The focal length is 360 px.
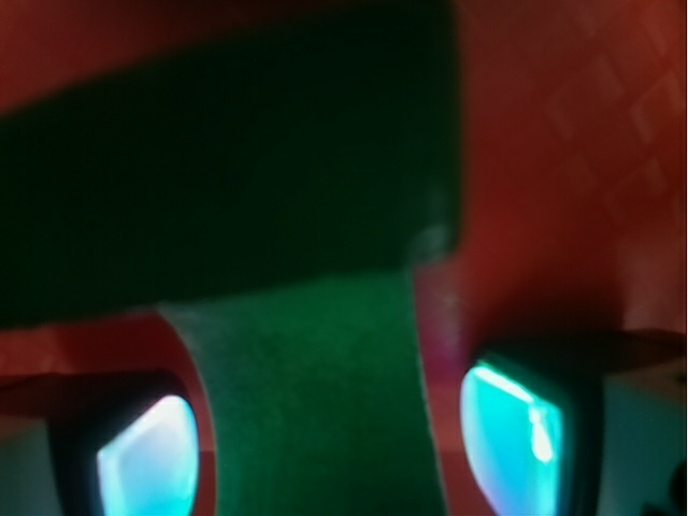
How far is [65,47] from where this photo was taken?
6.6 cm

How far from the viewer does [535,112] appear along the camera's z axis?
0.069 meters

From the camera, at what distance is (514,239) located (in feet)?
0.227
